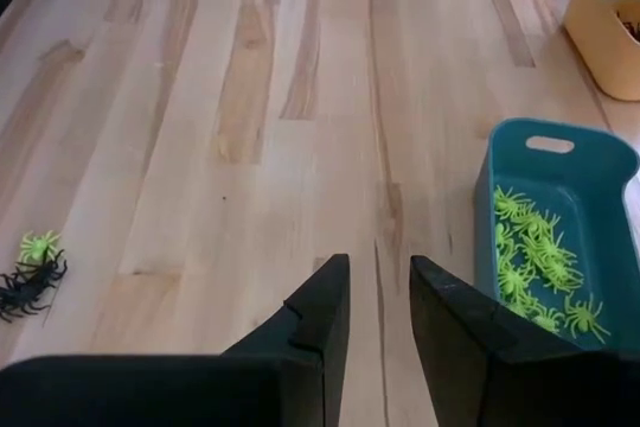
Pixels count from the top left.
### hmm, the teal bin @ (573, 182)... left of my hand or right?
right

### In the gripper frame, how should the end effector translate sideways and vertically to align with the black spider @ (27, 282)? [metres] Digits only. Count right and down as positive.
[-0.218, 0.073]

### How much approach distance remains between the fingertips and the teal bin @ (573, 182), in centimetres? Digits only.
18.8

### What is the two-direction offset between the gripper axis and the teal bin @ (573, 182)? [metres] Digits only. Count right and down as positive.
[0.159, 0.025]

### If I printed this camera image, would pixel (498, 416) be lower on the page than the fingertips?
yes

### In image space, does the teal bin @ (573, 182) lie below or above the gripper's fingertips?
above

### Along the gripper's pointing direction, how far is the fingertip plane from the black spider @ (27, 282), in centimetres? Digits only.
11.8

